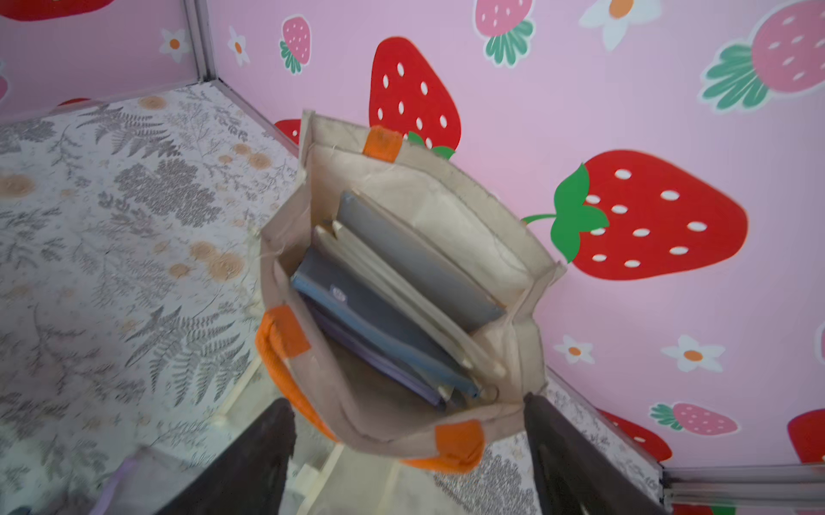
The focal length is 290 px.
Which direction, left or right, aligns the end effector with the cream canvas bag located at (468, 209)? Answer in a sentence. To bring the tool in line with the cream canvas bag located at (468, 209), nudge it right.
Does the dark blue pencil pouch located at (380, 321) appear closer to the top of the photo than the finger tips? Yes.
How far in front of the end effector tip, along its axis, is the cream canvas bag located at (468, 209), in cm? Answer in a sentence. The gripper's remaining advance to be level with the cream canvas bag located at (468, 209) is 26.8 cm.
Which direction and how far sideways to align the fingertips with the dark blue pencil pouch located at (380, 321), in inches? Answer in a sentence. Lining my fingers up with the dark blue pencil pouch located at (380, 321) takes a sideways move of 1.1 in to the left.
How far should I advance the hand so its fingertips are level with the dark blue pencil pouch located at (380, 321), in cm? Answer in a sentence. To be level with the dark blue pencil pouch located at (380, 321), the gripper must still advance 16.8 cm.
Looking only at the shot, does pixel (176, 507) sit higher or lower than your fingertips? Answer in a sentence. In the shot, pixel (176, 507) appears lower than the fingertips.
